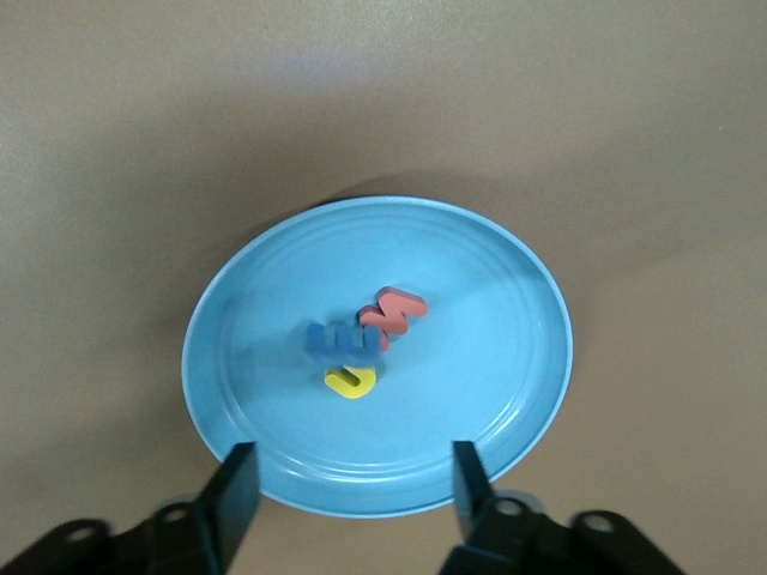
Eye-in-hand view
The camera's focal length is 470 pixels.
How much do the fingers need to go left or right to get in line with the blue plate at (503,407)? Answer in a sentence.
The arm's lateral step to align the jaws with the blue plate is 3.2 in to the right.
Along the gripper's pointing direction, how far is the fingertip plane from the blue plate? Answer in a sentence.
In the pointing direction, the distance still to close between the jaws and the blue plate is 4.1 in.
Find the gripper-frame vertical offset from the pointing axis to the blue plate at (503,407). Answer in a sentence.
The up/down move of the end effector in its own frame that lines it up with the blue plate at (503,407) is 0.9 in down.
